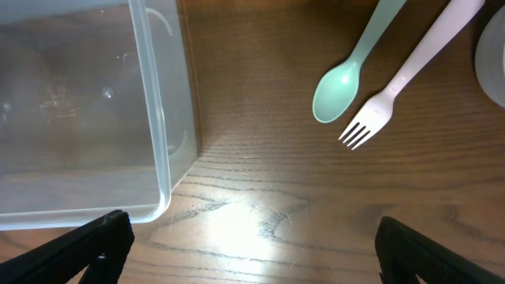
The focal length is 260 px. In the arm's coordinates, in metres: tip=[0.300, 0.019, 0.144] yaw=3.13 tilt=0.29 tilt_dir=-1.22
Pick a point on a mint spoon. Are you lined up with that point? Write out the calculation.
Mint spoon: pixel (339, 90)
Going straight down, the gripper lands at: (268, 151)
Error right in the picture ~ 0.062 m
Error up in the picture ~ 0.059 m
Picture right, in the arm's axes = (cos(yaw), sin(yaw)) = (cos(3.13), sin(3.13)) = (-1.000, 0.012)
Picture up, in the arm's axes = (-sin(yaw), cos(yaw)) = (-0.012, -1.000)
Move = error right * picture right + error up * picture up = 0.062 * (-1.000, 0.012) + 0.059 * (-0.012, -1.000) = (-0.063, -0.058) m
New position = tip + move = (0.300, 0.019) + (-0.063, -0.058) = (0.237, -0.039) m
Distance to move = sqrt((-0.063)**2 + (-0.058)**2) = 0.086 m
Lined up (within 0.02 m)? 0.086 >= 0.02, so no
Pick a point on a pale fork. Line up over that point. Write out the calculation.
Pale fork: pixel (394, 94)
Going straight down, the gripper lands at: (268, 151)
Error right in the picture ~ 0.110 m
Error up in the picture ~ 0.056 m
Picture right, in the arm's axes = (cos(yaw), sin(yaw)) = (cos(3.13), sin(3.13)) = (-1.000, 0.012)
Picture up, in the arm's axes = (-sin(yaw), cos(yaw)) = (-0.012, -1.000)
Move = error right * picture right + error up * picture up = 0.110 * (-1.000, 0.012) + 0.056 * (-0.012, -1.000) = (-0.111, -0.055) m
New position = tip + move = (0.300, 0.019) + (-0.111, -0.055) = (0.189, -0.036) m
Distance to move = sqrt((-0.111)**2 + (-0.055)**2) = 0.124 m
Already lined up (within 0.02 m)? 0.124 >= 0.02, so no
